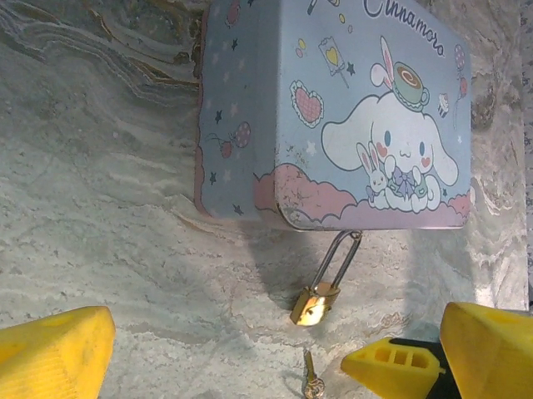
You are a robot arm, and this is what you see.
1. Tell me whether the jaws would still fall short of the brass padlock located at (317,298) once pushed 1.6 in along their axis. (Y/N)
Y.
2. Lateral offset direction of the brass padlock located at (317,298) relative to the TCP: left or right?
Right, that's it.
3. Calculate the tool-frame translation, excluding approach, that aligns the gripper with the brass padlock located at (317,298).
Move 1.2 in to the right and 3.0 in down.
